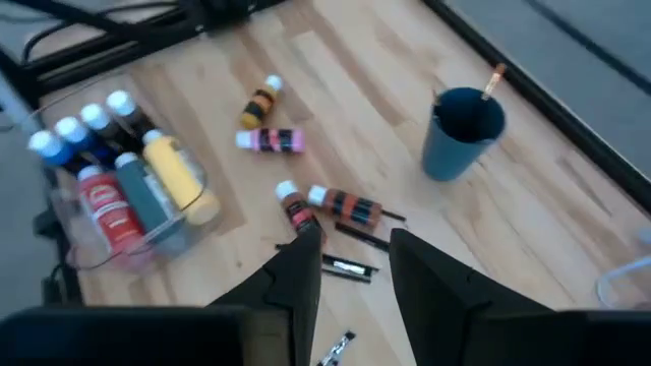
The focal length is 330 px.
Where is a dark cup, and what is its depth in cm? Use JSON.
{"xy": [466, 122], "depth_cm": 43.3}
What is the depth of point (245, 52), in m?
0.617
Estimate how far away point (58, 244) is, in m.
0.465
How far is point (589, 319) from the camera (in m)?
0.035
